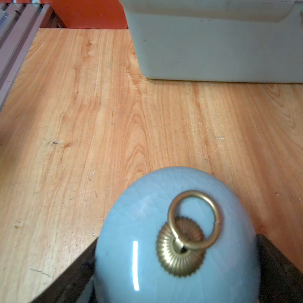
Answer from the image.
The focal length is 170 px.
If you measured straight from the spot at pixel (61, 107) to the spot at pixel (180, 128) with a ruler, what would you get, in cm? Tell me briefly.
From the spot at pixel (61, 107) to the spot at pixel (180, 128) it is 15.7cm.
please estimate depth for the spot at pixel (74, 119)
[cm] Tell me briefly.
The estimated depth of the spot at pixel (74, 119) from the camera is 23.4cm.
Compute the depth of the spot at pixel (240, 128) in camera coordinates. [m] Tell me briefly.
The camera is separated from the spot at pixel (240, 128) by 0.206m.
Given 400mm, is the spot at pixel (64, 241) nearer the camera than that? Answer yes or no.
Yes
